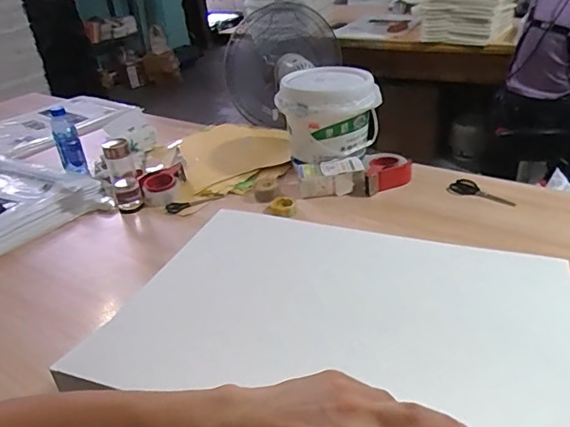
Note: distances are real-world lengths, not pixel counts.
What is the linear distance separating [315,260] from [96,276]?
1.907 feet

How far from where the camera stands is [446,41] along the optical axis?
256.2 centimetres

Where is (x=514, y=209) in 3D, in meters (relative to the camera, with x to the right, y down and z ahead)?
(0.553, -0.009, 1.158)

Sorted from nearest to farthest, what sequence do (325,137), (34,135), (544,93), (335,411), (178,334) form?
(335,411), (178,334), (325,137), (34,135), (544,93)

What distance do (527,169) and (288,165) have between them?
126.5cm

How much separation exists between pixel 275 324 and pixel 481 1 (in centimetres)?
228.6

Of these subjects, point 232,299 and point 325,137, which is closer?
point 232,299

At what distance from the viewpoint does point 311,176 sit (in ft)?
4.132

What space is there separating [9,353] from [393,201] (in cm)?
91.7

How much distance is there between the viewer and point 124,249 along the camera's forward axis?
1154 mm

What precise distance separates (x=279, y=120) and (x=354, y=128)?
0.551 m

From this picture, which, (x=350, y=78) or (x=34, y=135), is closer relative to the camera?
(x=350, y=78)

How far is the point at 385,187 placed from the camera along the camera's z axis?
4.166 feet

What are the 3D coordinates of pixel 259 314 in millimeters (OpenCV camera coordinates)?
(-38, 148, 703)

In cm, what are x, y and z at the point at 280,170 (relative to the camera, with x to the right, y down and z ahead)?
(-1.3, -12.4, 138.7)

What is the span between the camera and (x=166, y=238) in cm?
117.9

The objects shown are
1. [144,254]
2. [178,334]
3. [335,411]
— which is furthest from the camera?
[144,254]

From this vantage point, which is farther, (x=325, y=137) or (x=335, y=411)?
(x=325, y=137)

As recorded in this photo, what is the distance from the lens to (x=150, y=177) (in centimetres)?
130.9

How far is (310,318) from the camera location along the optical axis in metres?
0.691

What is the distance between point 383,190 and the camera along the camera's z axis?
1264mm

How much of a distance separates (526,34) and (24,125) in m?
2.079

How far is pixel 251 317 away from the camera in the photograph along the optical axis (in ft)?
2.304
